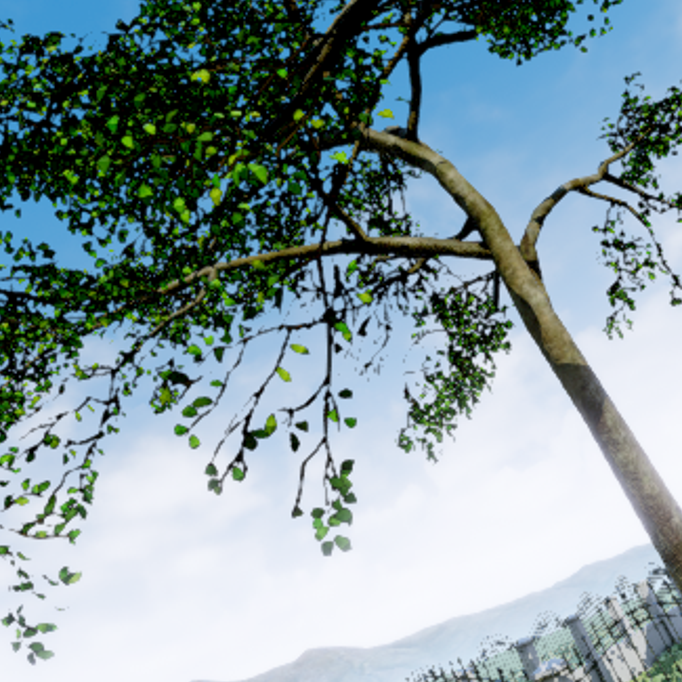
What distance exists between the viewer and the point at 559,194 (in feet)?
73.8

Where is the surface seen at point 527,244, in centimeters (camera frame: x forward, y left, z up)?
(2021, -565, 300)

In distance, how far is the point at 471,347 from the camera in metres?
24.6

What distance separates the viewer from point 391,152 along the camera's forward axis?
71.2 feet

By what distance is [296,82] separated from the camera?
268 inches

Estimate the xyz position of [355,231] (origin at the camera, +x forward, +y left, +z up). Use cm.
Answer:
(2077, -46, 348)

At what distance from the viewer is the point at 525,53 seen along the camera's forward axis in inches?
958

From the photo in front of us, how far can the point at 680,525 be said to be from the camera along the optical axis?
15.8 m

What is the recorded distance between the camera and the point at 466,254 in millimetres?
19651

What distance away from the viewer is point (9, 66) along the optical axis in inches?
837

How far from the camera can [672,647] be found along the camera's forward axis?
2506cm

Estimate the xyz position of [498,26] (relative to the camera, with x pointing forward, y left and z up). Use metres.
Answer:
(20.22, -4.82, 9.71)
